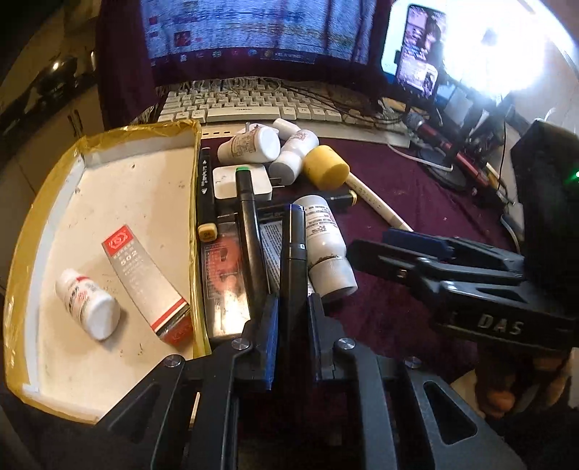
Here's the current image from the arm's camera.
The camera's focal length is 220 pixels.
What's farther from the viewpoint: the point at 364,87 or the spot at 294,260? The point at 364,87.
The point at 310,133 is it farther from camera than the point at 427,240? Yes.
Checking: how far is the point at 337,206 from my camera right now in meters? ~0.201 metres.
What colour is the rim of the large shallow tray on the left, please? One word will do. Yellow
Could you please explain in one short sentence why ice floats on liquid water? Ice floats because it is less dense than liquid water.
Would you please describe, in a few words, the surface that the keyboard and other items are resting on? A cluttered, dark purplish tabletop
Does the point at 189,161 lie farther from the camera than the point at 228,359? Yes.
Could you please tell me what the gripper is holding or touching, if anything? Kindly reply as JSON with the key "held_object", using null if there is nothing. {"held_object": "slim black pen-like stick"}
